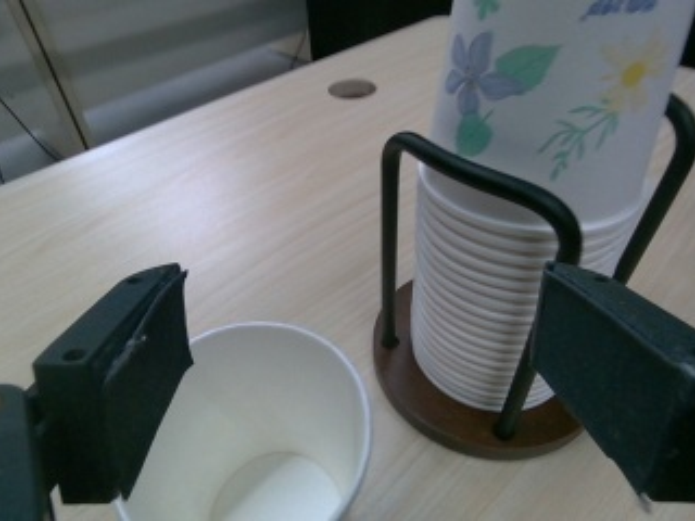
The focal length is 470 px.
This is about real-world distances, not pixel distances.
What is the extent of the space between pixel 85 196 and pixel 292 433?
0.268 meters

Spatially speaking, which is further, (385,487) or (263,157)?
(263,157)

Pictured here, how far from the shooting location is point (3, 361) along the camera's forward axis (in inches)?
9.39

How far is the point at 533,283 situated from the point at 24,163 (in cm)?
156.0

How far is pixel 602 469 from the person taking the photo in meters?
0.200

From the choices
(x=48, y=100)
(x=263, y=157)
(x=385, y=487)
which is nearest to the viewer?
(x=385, y=487)

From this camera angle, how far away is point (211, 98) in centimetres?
164.9

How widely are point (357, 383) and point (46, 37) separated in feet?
4.891

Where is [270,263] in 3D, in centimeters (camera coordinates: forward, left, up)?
(29.2, 4.9, -0.2)

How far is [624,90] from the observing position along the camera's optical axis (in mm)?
118

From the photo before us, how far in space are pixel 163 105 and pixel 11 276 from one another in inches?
55.92

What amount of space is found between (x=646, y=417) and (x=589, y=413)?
0.041 feet

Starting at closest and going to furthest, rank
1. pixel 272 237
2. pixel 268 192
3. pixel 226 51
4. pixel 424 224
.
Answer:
pixel 424 224
pixel 272 237
pixel 268 192
pixel 226 51

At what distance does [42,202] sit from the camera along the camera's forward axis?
1.132 feet

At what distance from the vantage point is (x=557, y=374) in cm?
8.5

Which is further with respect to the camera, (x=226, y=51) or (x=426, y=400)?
(x=226, y=51)

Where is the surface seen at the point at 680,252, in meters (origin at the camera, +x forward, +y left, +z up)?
(0.293, -0.198, 0.004)

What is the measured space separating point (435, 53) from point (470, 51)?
0.469 meters

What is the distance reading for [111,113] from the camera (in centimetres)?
143.4

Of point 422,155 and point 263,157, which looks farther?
point 263,157

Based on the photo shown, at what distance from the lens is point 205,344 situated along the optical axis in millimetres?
150

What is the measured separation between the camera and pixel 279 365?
16.3cm

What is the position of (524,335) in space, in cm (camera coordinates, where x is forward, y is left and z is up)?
(17.0, -6.2, -2.6)
